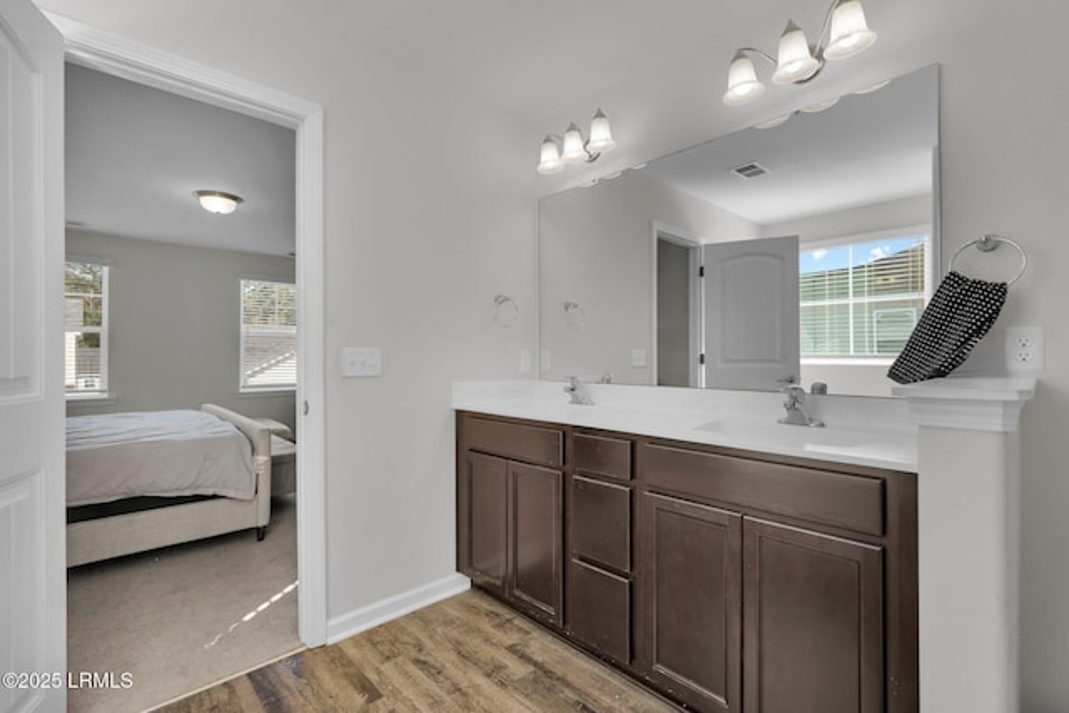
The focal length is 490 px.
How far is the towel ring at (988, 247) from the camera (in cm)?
137.8
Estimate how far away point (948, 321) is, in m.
1.282
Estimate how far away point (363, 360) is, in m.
2.059
